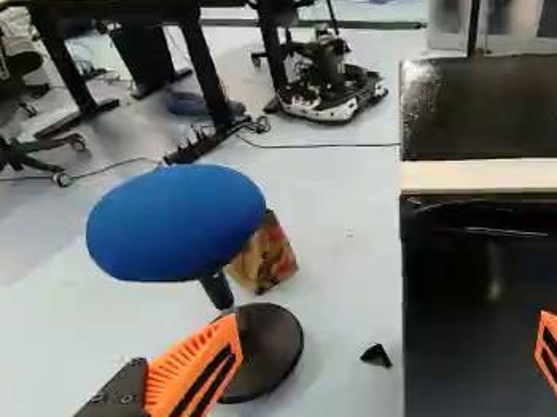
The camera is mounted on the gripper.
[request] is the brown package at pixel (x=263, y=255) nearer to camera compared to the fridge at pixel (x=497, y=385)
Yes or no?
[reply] No
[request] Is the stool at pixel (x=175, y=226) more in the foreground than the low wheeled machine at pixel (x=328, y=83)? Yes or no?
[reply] Yes
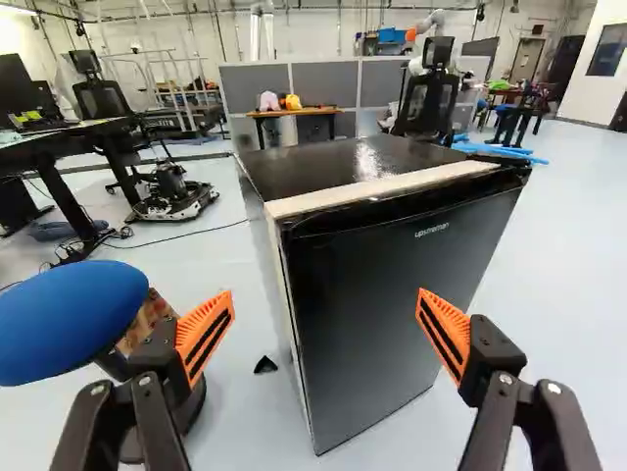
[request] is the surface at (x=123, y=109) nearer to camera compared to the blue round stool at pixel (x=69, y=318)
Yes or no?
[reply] No
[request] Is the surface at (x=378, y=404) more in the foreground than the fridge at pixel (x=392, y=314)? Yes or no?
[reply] No
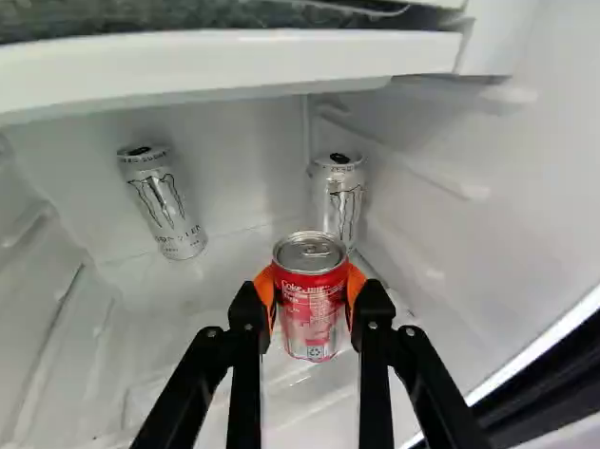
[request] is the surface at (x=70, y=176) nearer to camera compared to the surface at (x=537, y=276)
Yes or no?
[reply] No
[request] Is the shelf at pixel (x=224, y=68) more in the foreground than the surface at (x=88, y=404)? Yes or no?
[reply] Yes
